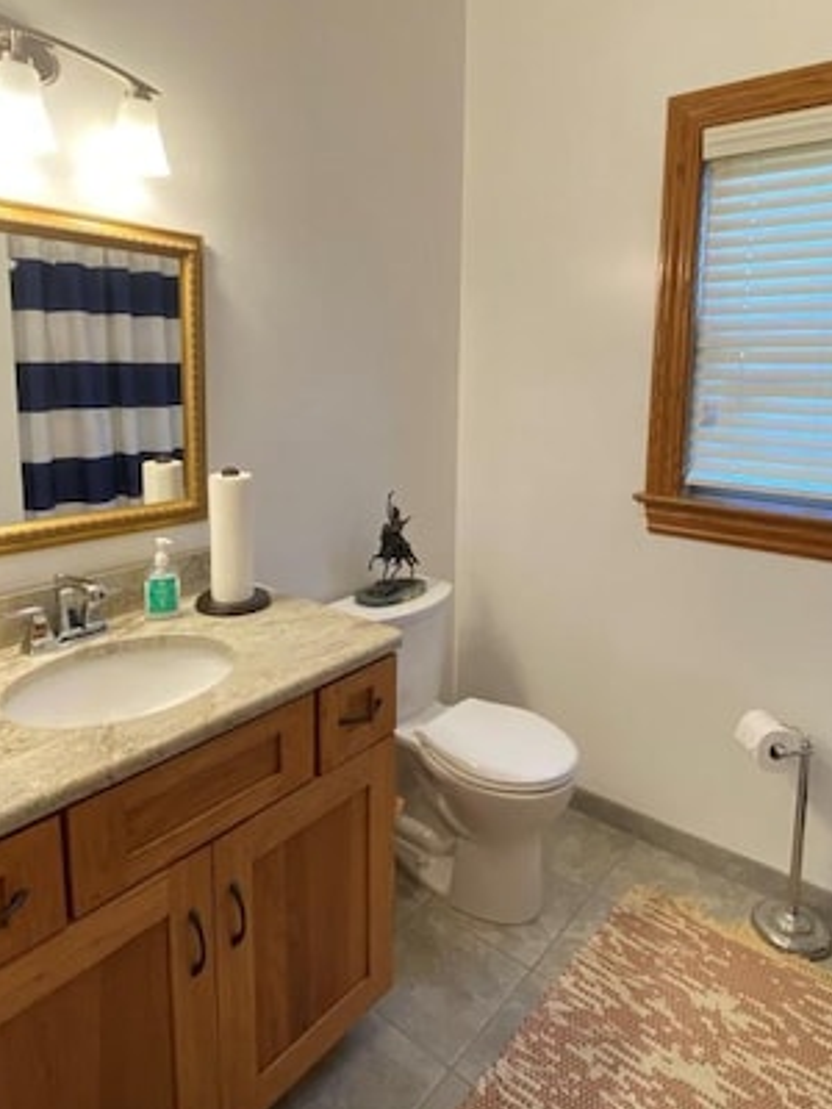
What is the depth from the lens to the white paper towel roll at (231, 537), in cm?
153.3
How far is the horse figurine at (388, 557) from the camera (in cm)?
204.7
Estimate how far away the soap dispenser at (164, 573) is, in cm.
152.1
